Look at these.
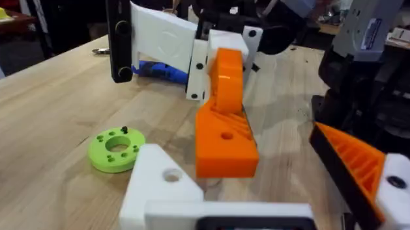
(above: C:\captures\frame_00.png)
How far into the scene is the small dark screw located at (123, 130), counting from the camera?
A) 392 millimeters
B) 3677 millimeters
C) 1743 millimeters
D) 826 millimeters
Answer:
A
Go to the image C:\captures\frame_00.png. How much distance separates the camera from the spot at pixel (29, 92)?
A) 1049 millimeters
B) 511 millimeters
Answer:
B
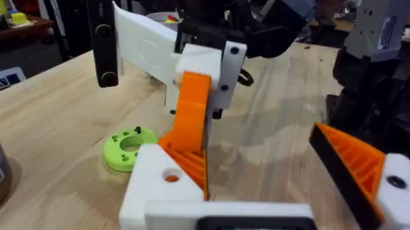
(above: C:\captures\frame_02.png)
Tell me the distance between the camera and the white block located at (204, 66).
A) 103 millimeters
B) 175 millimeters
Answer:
B
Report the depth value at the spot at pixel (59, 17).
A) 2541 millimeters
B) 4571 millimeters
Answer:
A
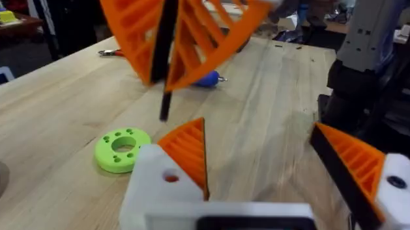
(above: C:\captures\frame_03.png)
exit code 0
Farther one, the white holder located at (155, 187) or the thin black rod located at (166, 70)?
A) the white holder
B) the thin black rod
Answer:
B
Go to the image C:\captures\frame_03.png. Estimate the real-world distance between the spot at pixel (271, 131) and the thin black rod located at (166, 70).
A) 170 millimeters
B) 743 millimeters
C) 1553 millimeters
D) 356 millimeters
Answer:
D
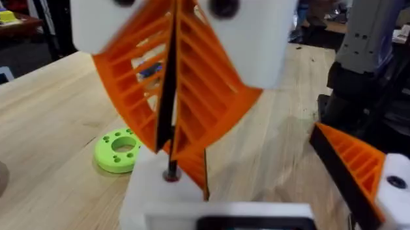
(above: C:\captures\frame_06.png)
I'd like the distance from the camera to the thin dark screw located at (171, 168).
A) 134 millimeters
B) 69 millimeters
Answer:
A
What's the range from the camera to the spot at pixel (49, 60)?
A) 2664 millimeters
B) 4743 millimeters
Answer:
A
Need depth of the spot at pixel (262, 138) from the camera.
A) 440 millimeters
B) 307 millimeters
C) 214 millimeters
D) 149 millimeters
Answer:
A
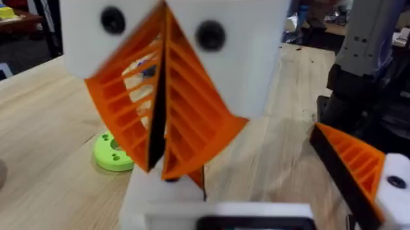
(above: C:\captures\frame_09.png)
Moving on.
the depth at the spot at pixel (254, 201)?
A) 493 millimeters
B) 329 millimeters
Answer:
B
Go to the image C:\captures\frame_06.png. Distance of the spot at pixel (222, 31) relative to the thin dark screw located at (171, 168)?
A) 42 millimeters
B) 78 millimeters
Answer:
B
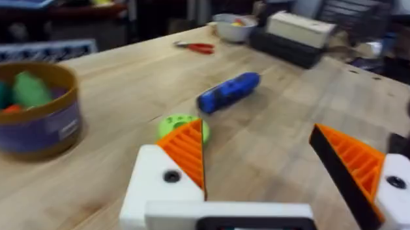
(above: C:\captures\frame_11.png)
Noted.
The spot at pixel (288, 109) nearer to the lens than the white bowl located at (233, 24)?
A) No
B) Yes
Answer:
B
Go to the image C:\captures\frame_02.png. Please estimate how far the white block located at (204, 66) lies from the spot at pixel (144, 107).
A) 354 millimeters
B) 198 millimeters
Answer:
A
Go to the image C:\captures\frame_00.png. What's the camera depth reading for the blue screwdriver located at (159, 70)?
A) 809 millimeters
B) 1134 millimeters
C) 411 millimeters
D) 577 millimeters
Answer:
D
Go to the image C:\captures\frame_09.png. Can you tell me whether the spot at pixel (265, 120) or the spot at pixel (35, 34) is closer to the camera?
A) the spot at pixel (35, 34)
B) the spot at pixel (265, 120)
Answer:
B
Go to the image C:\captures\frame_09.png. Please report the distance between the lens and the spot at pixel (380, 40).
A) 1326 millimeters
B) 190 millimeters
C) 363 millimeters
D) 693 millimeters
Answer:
C
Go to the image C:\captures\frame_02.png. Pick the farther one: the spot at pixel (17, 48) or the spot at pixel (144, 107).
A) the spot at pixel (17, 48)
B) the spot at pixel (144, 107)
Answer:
A
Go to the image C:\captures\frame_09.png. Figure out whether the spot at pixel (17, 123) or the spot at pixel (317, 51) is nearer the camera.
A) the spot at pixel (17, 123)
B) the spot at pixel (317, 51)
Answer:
A
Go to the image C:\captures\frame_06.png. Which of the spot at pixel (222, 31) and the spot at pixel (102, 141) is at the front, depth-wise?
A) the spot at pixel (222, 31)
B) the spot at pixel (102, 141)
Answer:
A
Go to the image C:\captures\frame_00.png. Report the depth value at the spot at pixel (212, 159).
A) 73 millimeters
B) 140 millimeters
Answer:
B
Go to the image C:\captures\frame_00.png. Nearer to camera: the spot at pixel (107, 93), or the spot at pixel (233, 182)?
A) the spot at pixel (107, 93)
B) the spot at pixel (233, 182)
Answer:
B
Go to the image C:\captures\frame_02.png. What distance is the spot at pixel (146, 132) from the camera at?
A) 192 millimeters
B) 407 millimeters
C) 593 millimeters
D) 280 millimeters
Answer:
B
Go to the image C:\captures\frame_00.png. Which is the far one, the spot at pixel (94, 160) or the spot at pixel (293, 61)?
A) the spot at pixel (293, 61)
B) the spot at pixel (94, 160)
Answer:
A
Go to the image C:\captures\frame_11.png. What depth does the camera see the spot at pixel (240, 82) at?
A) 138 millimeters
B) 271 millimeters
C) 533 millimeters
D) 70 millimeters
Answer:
C
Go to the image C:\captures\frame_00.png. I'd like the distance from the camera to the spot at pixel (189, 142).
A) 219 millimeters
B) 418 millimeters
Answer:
B
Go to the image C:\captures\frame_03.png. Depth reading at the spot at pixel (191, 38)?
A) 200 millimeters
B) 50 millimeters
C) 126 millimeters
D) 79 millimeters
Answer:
C
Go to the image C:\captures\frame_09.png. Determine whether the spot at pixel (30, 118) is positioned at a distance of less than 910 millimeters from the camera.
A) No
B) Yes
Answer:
B
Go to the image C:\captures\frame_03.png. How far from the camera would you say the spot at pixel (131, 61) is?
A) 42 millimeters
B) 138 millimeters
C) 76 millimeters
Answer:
B
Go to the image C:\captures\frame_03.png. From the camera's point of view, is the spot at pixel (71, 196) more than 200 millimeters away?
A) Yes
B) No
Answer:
A
